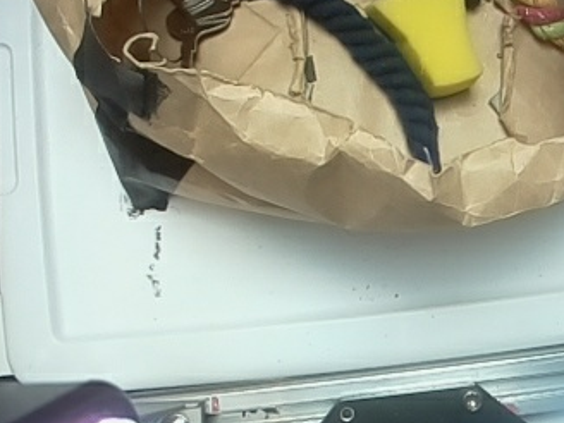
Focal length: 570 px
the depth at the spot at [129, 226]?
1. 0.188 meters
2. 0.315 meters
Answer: 2.
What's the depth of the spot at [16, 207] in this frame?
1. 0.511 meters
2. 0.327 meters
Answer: 2.
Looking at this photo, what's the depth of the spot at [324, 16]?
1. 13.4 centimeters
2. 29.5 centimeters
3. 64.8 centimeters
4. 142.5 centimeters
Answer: 2.
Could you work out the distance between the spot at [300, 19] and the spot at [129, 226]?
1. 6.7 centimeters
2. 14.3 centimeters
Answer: 2.
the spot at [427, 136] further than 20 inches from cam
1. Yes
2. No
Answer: 2.
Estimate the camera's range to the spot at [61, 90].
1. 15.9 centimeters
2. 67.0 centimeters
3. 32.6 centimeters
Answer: 3.
